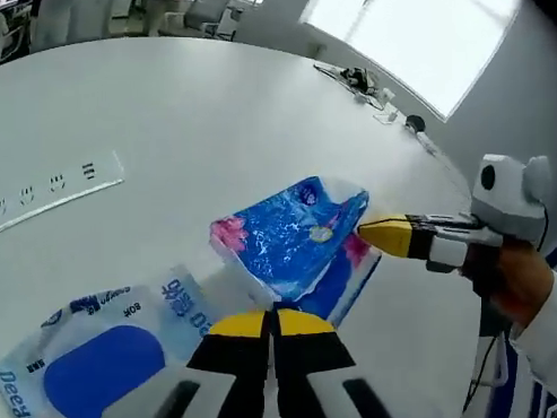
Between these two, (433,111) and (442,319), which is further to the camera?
(433,111)

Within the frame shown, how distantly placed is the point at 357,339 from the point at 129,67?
2.016ft

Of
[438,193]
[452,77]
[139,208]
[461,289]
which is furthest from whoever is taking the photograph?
[452,77]

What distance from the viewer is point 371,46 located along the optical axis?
1.648 m

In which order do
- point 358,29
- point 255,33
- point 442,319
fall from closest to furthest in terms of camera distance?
point 442,319
point 358,29
point 255,33

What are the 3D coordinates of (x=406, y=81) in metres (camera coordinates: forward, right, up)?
(1.603, 1.095, 1.070)

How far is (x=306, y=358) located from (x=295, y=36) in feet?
8.702

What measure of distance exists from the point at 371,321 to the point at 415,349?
91 millimetres

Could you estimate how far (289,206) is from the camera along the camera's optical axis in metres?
0.178

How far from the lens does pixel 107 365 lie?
101 mm

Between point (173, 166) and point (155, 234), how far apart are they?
0.095 m

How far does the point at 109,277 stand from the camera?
155 millimetres

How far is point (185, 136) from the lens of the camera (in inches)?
11.91

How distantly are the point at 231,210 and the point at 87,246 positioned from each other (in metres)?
0.156

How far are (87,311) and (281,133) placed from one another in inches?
15.33

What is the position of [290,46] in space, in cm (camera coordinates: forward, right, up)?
(206.9, 14.2, 168.6)

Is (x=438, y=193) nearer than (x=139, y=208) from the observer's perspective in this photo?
No

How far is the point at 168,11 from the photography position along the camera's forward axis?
67.65 inches

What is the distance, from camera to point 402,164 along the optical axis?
0.625 meters

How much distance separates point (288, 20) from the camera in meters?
1.938

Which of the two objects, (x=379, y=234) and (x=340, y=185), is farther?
(x=340, y=185)

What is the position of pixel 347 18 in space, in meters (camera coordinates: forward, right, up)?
(1.637, 0.665, 1.777)

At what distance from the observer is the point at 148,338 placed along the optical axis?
0.126 metres
